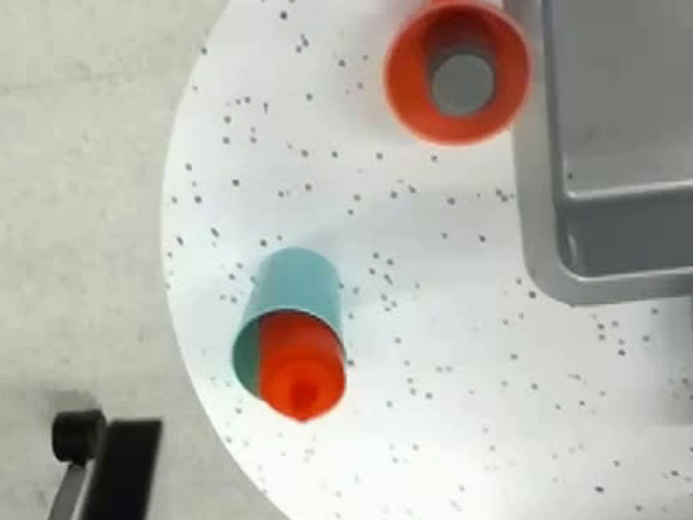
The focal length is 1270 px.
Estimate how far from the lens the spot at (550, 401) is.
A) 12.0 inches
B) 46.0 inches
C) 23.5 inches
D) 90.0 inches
C
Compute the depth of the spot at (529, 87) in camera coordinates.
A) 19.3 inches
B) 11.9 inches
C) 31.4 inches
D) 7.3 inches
A
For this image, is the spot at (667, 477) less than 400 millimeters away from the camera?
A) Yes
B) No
B
